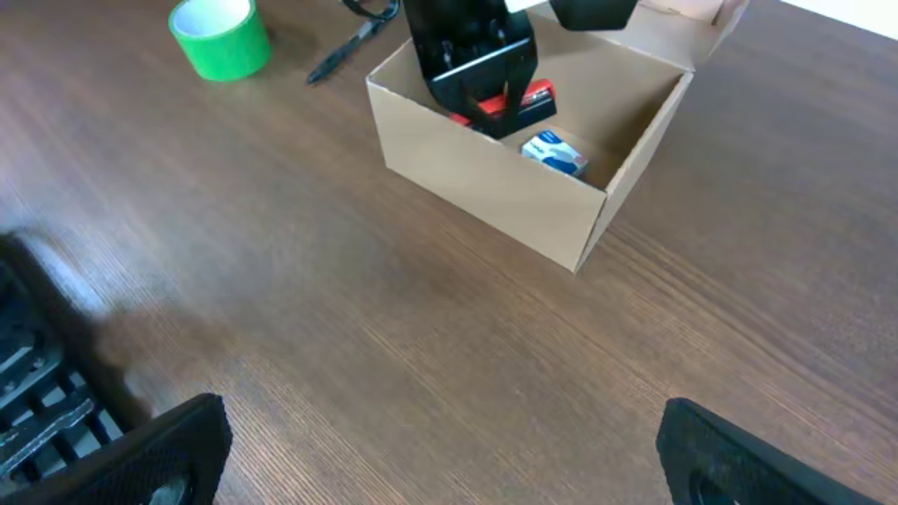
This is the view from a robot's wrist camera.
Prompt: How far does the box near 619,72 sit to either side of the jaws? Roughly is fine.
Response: 5 inches right

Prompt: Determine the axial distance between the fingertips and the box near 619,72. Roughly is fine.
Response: 12 inches

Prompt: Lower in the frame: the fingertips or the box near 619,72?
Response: the fingertips

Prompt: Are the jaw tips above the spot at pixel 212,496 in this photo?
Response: yes

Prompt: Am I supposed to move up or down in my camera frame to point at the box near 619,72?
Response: up

